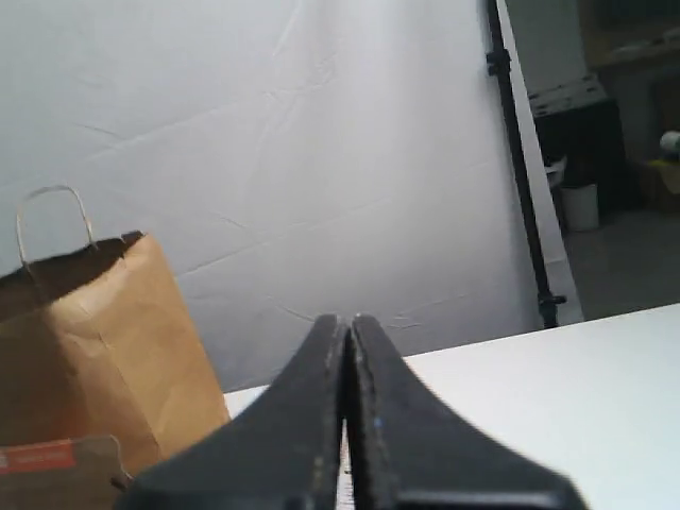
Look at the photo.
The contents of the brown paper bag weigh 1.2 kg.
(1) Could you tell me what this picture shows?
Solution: A dark gripper points over a white tabletop with a brown paper bag on the left, in front of a pale sheet-like backdrop and a black upright pole.
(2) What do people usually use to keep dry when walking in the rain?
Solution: An umbrella or a raincoat
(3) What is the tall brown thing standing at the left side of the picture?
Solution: It is a brown paper bag with a handle.
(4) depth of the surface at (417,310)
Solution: approx. 96.2cm
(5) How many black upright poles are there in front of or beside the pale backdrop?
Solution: There is one black pole.
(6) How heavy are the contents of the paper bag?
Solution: 1.2 kg
